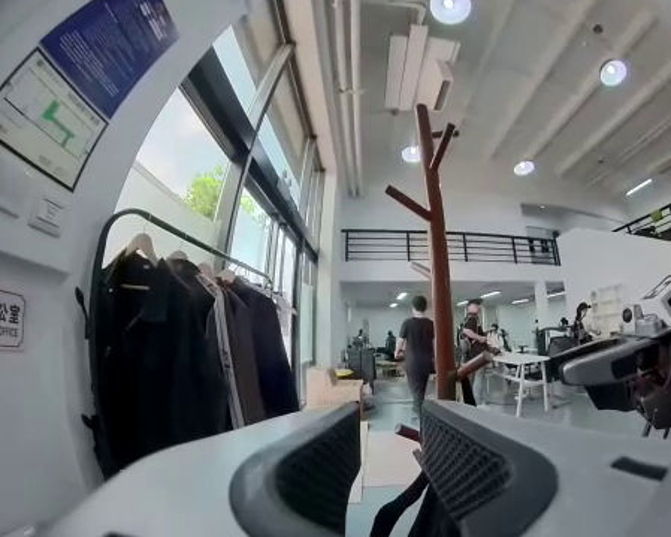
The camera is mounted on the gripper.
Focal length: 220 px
Q: I want to know how far the pole at pixel (428,213) is from the camera.
[a] 0.25 m [b] 0.37 m
A: b
Q: Report the point-to-point distance between the spot at (453,476) and the pole at pixel (428,213).
[a] 0.38 m [b] 0.25 m
A: a
Q: Tell me the distance from the viewpoint to the spot at (562,189).
[a] 1.84 m [b] 7.34 m [c] 2.92 m [d] 4.63 m
A: d
Q: The spot at (419,196) is how far from the spot at (544,171)?
[a] 2.59 m [b] 7.43 m [c] 4.39 m [d] 1.53 m
A: c
Q: How far is it from the spot at (492,395) over to the spot at (224,379)?
[a] 3.84 m [b] 2.41 m [c] 6.13 m [d] 9.77 m
A: a
Q: In this picture, how far from the camera is the spot at (419,196)?
[a] 8.20 m [b] 5.29 m [c] 3.41 m [d] 12.71 m
A: b
Q: From the spot at (251,139), how far is the spot at (562,189)?
[a] 3.83 m [b] 8.12 m [c] 17.23 m
A: b
Q: The spot at (224,379) vs the spot at (492,395), which is nearer the lens?
[a] the spot at (492,395) [b] the spot at (224,379)
A: b
